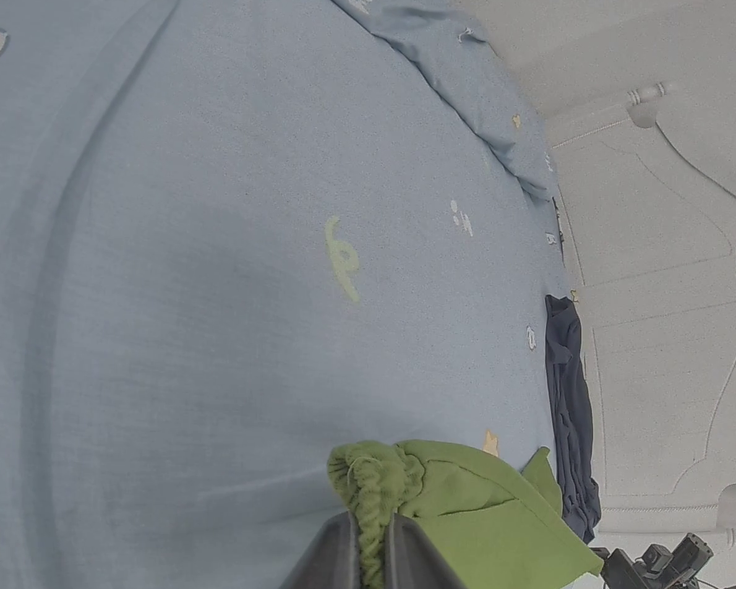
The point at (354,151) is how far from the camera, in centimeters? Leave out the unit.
22.9

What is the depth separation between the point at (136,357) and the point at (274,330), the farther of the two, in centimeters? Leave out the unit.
4.6

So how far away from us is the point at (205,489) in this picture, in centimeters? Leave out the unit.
9.8

